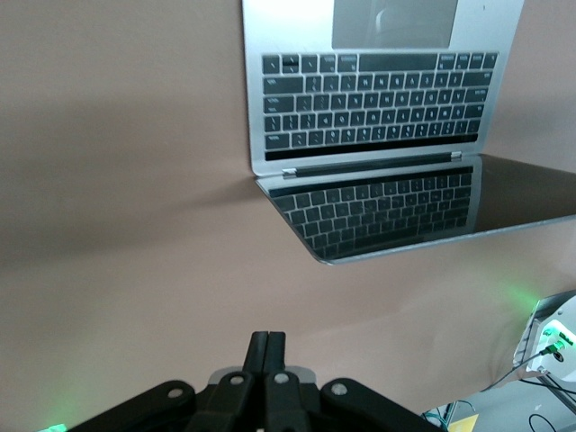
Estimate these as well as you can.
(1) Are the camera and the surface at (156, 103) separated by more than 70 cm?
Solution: No.
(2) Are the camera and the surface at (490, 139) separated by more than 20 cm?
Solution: Yes.
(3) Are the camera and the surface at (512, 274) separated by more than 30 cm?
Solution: Yes.
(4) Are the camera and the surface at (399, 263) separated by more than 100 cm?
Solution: No.
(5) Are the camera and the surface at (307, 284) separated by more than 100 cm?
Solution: No.
